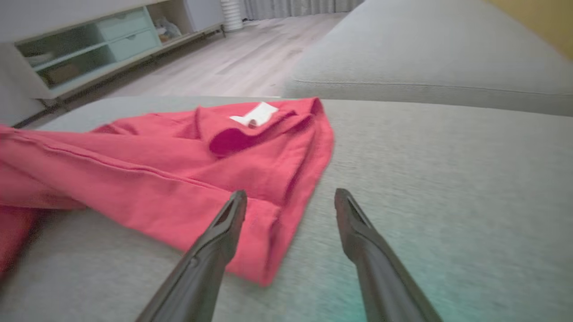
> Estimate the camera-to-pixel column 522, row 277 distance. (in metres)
0.099 m
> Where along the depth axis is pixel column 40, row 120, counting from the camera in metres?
1.463 m
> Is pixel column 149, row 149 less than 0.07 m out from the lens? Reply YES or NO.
NO
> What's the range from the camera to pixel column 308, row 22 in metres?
2.550 m
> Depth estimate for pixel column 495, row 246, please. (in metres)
0.111 m
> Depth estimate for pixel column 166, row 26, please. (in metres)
2.110 m
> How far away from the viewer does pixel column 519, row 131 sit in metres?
0.184 m
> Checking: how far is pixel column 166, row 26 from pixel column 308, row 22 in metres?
1.541 m
